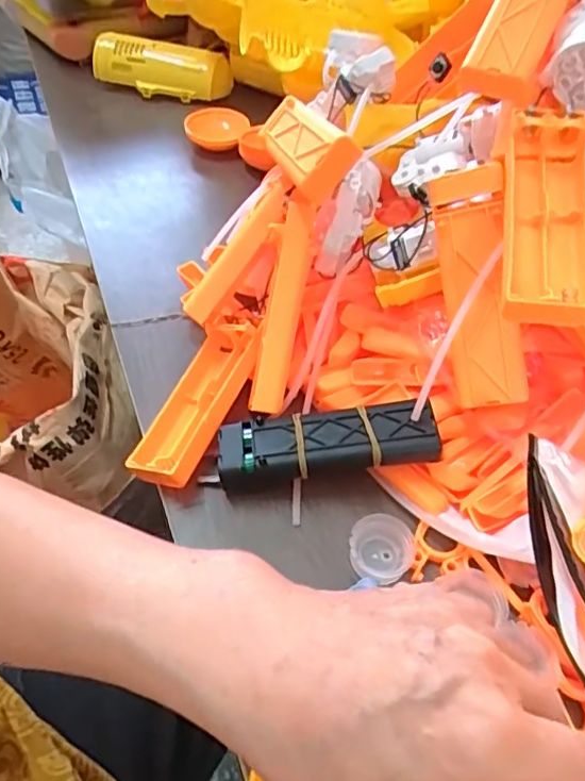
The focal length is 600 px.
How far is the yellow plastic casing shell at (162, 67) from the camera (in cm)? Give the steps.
Endpoints: (92, 58), (233, 83)
True size ≈ 13.8 cm
Size in pixels = sqrt((233 - 92)^2 + (83 - 58)^2) = 143 px
Depth = focal length * true size / size in pixels = 600 * 13.8 / 143 = 57.9 cm
